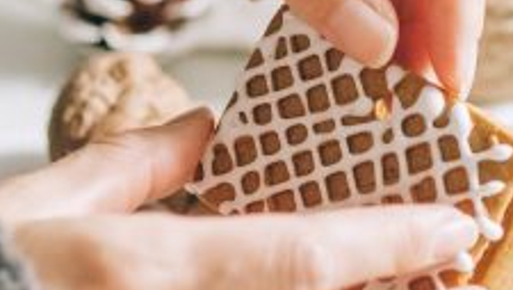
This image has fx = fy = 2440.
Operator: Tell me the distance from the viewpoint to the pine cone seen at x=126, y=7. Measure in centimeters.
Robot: 69.9
